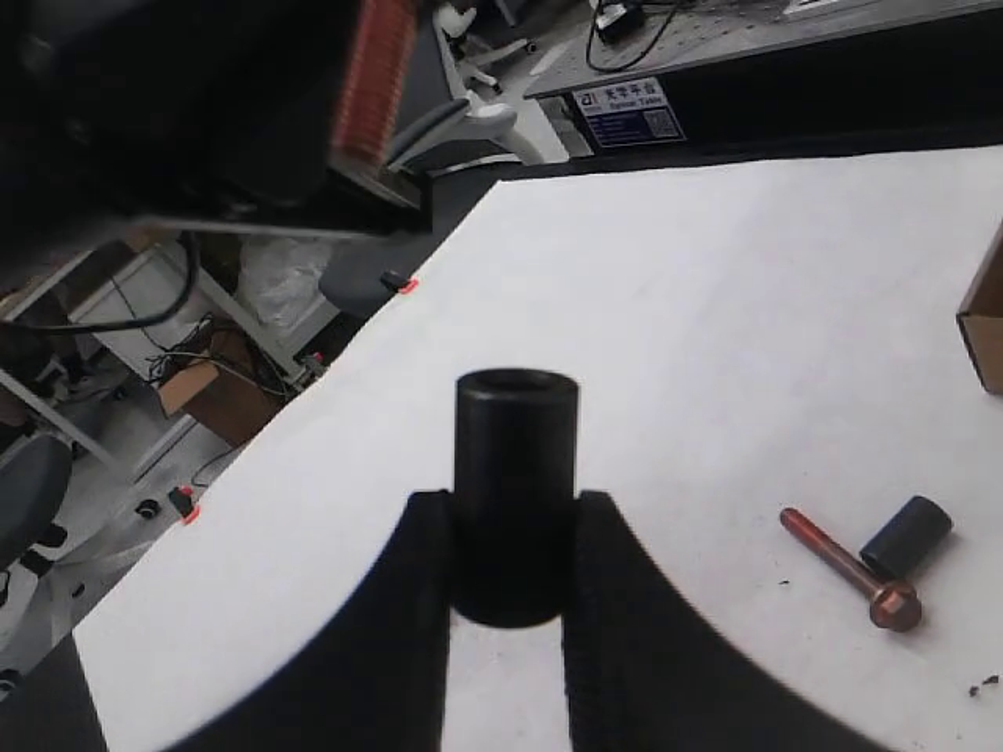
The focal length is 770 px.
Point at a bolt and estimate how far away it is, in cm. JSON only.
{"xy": [897, 610], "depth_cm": 28.3}
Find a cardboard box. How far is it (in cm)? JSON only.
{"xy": [980, 314], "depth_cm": 32.1}
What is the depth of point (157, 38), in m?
0.155
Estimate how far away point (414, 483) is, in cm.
52.8
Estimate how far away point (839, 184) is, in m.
0.504
